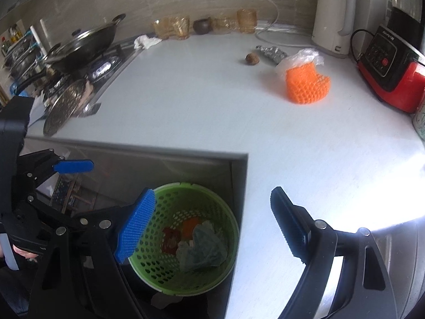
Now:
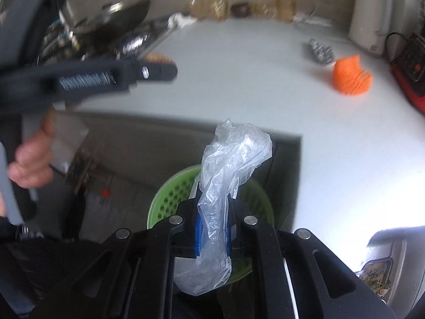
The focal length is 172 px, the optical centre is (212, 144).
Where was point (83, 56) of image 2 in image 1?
[58, 82]
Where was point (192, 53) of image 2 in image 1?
[153, 77]
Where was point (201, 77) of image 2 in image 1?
[158, 102]
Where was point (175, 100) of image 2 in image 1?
[134, 127]
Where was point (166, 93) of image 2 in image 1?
[127, 120]
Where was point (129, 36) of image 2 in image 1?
[99, 61]
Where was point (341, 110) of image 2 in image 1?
[295, 120]
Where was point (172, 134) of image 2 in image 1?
[137, 158]
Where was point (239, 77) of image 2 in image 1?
[192, 99]
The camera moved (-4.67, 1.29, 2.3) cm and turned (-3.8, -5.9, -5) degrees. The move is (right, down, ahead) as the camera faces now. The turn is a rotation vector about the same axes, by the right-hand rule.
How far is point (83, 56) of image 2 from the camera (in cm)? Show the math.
Same point in image 1: (58, 82)
Lens distortion: too large to triangulate
Depth by eye ~ 61.6 cm
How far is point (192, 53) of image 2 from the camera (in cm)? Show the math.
Same point in image 1: (153, 77)
Lens distortion: too large to triangulate
Depth by eye ~ 38.8 cm
